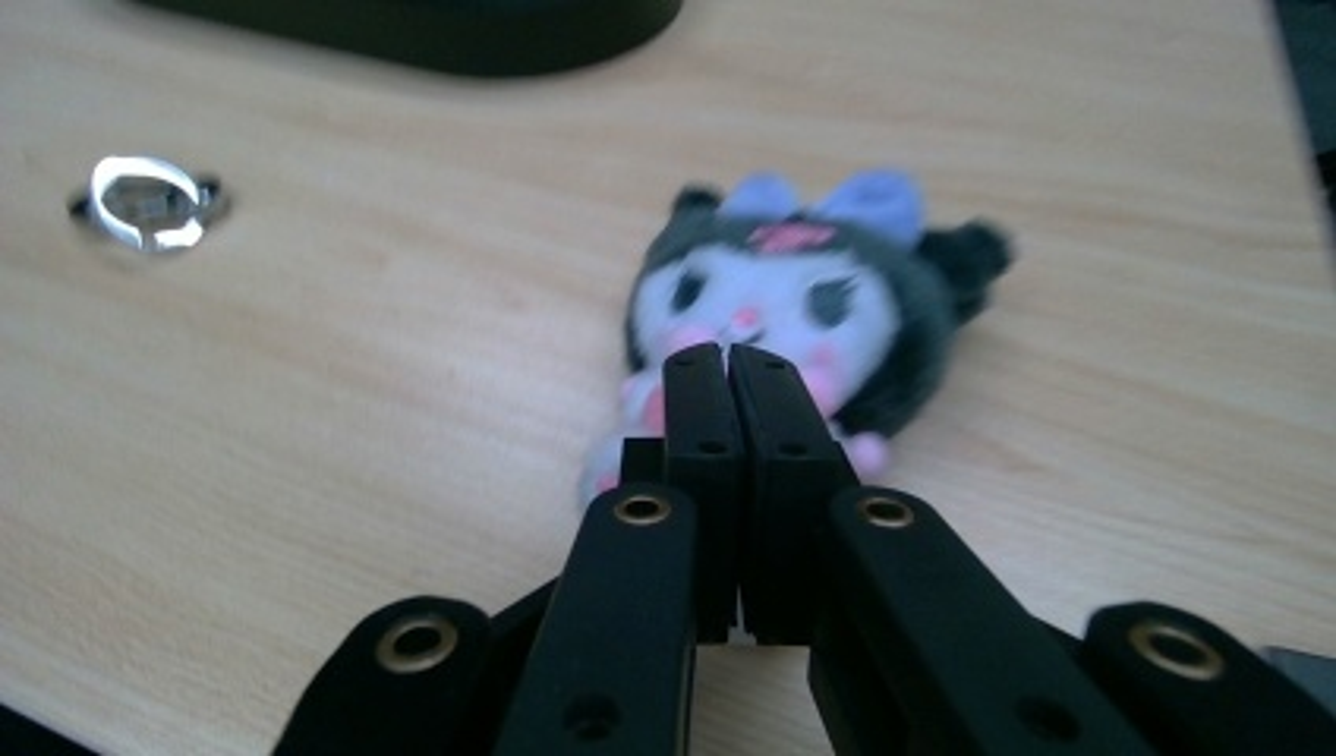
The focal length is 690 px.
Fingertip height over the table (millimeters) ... 56
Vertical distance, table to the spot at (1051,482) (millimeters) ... 0
